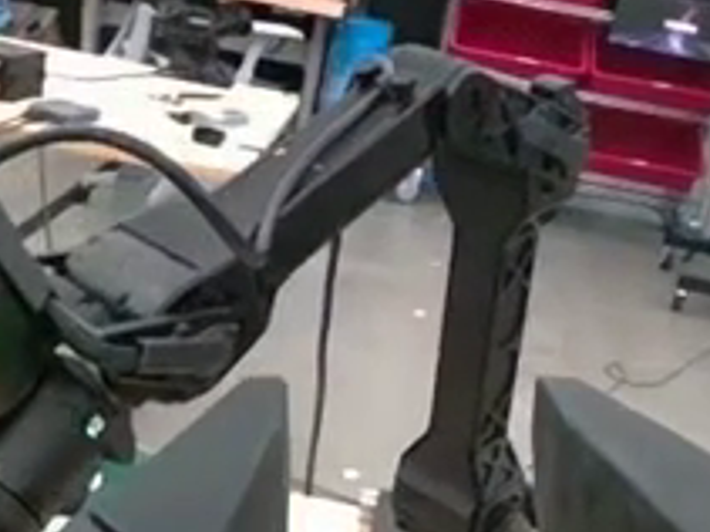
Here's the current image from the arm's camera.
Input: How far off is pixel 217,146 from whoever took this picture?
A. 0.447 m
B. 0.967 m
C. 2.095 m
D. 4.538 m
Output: C. 2.095 m
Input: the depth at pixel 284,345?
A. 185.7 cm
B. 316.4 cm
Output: B. 316.4 cm
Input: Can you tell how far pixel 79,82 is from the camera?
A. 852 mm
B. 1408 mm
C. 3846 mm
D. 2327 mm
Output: D. 2327 mm
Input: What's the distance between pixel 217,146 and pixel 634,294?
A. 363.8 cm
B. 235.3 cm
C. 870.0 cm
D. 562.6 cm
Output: B. 235.3 cm
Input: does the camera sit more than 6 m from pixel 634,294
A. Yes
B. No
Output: B. No
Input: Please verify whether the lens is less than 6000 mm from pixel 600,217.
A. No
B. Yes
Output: B. Yes
